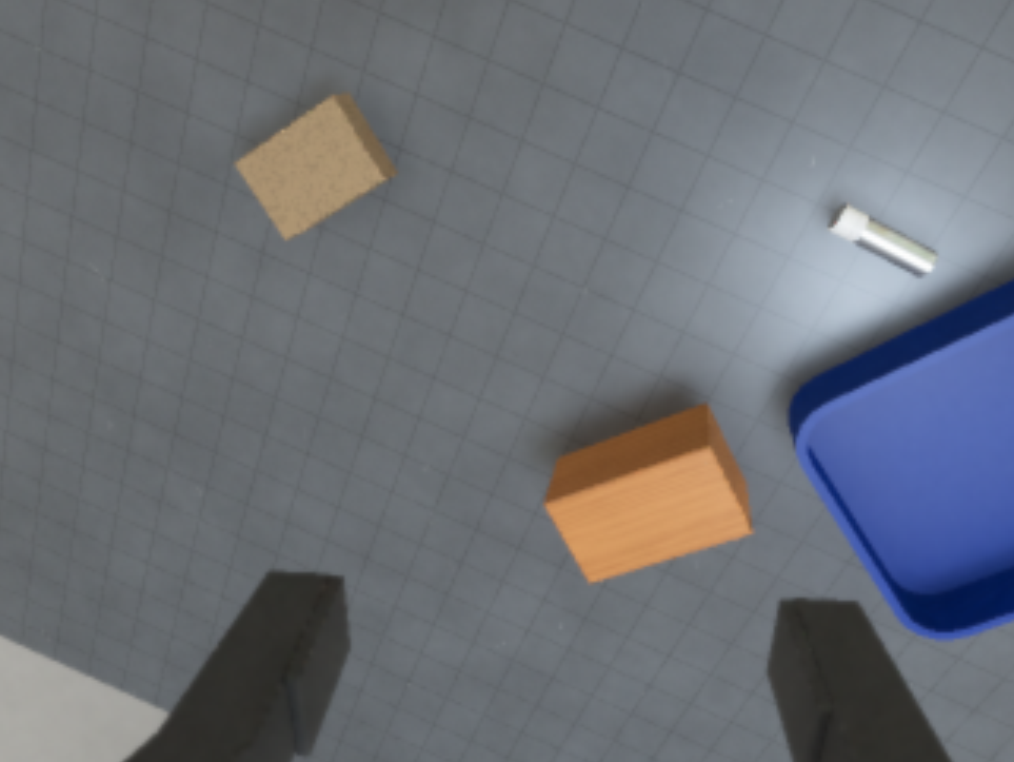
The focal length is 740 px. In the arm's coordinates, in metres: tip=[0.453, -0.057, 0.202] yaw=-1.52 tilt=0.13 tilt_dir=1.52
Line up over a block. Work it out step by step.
Block: pixel (649, 494)
Where the gripper would land: (649, 216)
Gap right in the picture ≈ 0.012 m
Gap up in the picture ≈ -0.133 m
Picture right, in the arm's axes = (cos(yaw), sin(yaw)) = (cos(-1.52), sin(-1.52)) = (0.051, -0.999)
Picture up, in the arm's axes = (-sin(yaw), cos(yaw)) = (0.999, 0.051)
Move = gap right * picture right + gap up * picture up = 0.012 * (0.051, -0.999) + (-0.133) * (0.999, 0.051) = (-0.132, -0.019) m
Goal = tip + move = (0.453, -0.057) + (-0.132, -0.019) = (0.321, -0.076) m
Distance to move = sqrt((-0.132)^2 + (-0.019)^2) = 0.133 m
Lined up before the move (within 0.02 m)? 0.133 >= 0.02, so no
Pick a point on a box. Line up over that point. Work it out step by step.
Box: pixel (317, 165)
Where the gripper would land: (649, 216)
Gap right in the picture ≈ -0.169 m
Gap up in the picture ≈ 0.020 m
Picture right, in the arm's axes = (cos(yaw), sin(yaw)) = (cos(-1.52), sin(-1.52)) = (0.051, -0.999)
Picture up, in the arm's axes = (-sin(yaw), cos(yaw)) = (0.999, 0.051)
Move = gap right * picture right + gap up * picture up = -0.169 * (0.051, -0.999) + 0.020 * (0.999, 0.051) = (0.011, 0.170) m
Goal = tip + move = (0.453, -0.057) + (0.011, 0.170) = (0.464, 0.113) m
Distance to move = sqrt(0.011^2 + 0.170^2) = 0.170 m
Lined up before the move (within 0.02 m)? 0.170 >= 0.02, so no
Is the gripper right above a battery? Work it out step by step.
Battery: pixel (882, 241)
Where the gripper would land: (649, 216)
Gap right in the picture ≈ 0.110 m
Gap up in the picture ≈ -0.002 m
Picture right, in the arm's axes = (cos(yaw), sin(yaw)) = (cos(-1.52), sin(-1.52)) = (0.051, -0.999)
Picture up, in the arm's axes = (-sin(yaw), cos(yaw)) = (0.999, 0.051)
Move = gap right * picture right + gap up * picture up = 0.110 * (0.051, -0.999) + (-0.002) * (0.999, 0.051) = (0.004, -0.110) m
Goal = tip + move = (0.453, -0.057) + (0.004, -0.110) = (0.457, -0.167) m
Distance to move = sqrt(0.004^2 + (-0.110)^2) = 0.110 m
Lined up (within 0.02 m)? 0.110 >= 0.02, so no
